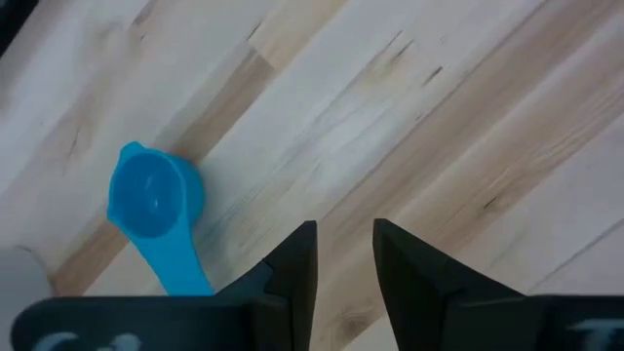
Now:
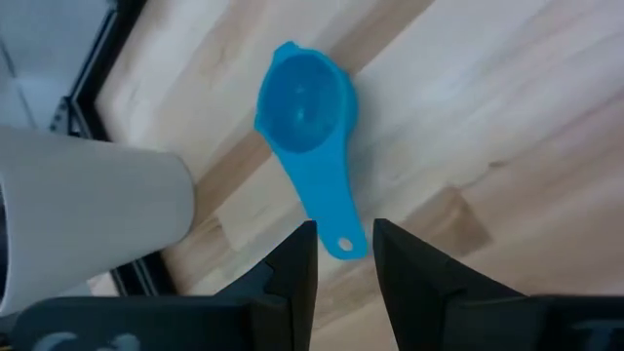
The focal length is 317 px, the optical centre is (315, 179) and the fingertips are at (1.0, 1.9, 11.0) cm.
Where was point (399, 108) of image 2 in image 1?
[240, 186]
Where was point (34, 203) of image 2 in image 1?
out of view
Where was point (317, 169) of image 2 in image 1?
[168, 251]
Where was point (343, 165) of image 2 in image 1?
[190, 245]
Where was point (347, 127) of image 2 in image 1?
[192, 212]
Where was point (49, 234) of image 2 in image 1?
out of view
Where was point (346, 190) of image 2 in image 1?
[197, 266]
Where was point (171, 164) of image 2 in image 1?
[18, 260]
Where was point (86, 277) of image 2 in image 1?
out of view
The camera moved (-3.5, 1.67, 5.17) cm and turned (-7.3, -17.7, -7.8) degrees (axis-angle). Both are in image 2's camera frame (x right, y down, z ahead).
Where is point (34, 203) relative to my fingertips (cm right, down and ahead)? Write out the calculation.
Same point in image 1: out of view, so can't triangulate
Depth ≈ 19.5 cm
Right of the camera ≈ -17.5 cm
Down from the camera ≈ 1.5 cm
From the fingertips = (right, down, depth) - fingertips = (-17.5, 1.5, 19.5) - (1.0, 1.9, 11.0) = (-18.5, -0.4, 8.5) cm
Would closing now pinch that exact spot? no
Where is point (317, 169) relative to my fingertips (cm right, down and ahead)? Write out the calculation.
Same point in image 1: (168, 251)
Lens distortion: small
Corrected for the turn = (168, 251) rotated by (7.3, 17.7, 7.8) degrees = (272, 193)
Parallax in x = 272 - 317 = -45 px
Pixels from centre = 272 - 315 = -43 px
Depth = (focal length × move right - pixels from centre × move ahead) / parallax = (317 × (-3.5) - (-43) × 5.17) / (-45) = (-1109.5 - (-222.31)) / (-45) = -887.19 / (-45) = 19.7 cm
Right of the camera = (x - centre x) × depth / focal length = (317 - 315) × 19.7 / 317 = 0.1 cm
Down from the camera = (y - centre y) × depth / focal length = (169 - 179) × 19.7 / 317 = -0.6 cm
From the fingertips = (right, down, depth) - fingertips = (0.1, -0.6, 19.7) - (1.0, 1.9, 11.0) = (-0.9, -2.5, 8.7) cm
Would closing now pinch that exact spot? no
